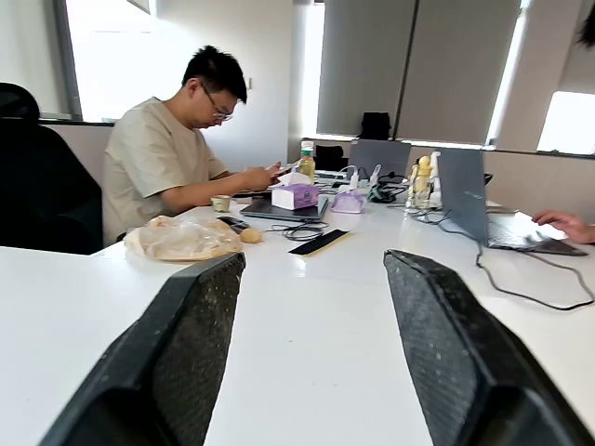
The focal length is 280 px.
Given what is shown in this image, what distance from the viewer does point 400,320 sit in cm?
8.7

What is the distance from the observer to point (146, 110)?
0.867 meters

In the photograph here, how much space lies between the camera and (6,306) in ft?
1.154

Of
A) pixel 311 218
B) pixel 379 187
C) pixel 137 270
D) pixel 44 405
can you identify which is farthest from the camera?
pixel 379 187

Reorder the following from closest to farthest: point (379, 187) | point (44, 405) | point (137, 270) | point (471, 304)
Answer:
point (471, 304) → point (44, 405) → point (137, 270) → point (379, 187)

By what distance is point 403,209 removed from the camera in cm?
107.3

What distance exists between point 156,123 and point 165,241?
0.546 m

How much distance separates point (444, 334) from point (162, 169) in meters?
0.930

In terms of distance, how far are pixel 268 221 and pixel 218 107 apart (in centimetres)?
45.4

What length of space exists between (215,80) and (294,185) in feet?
1.415

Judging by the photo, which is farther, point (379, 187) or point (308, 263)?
point (379, 187)

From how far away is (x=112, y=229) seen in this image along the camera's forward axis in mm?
910

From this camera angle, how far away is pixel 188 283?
6.9 cm

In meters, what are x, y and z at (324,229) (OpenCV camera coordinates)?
(0.049, -0.034, 0.773)

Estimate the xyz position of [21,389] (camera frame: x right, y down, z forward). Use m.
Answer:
(-0.252, 0.131, 0.244)

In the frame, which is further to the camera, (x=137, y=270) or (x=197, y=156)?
(x=197, y=156)

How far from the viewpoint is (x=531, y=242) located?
0.745m

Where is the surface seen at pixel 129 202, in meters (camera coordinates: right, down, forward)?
(-0.555, -0.123, 0.884)

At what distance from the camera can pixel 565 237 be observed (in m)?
0.817

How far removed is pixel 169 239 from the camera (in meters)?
0.513

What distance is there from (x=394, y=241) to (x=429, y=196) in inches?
14.25

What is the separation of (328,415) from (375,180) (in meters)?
1.064

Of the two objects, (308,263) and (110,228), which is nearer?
(308,263)
